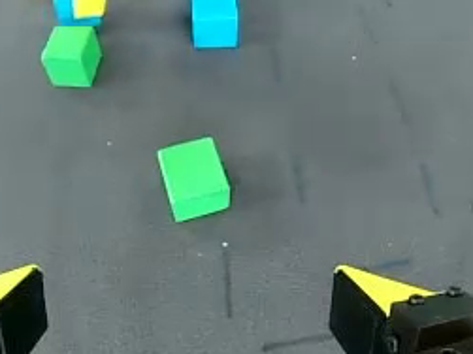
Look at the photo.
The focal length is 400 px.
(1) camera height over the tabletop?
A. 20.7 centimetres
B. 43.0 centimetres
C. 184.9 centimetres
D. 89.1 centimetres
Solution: A
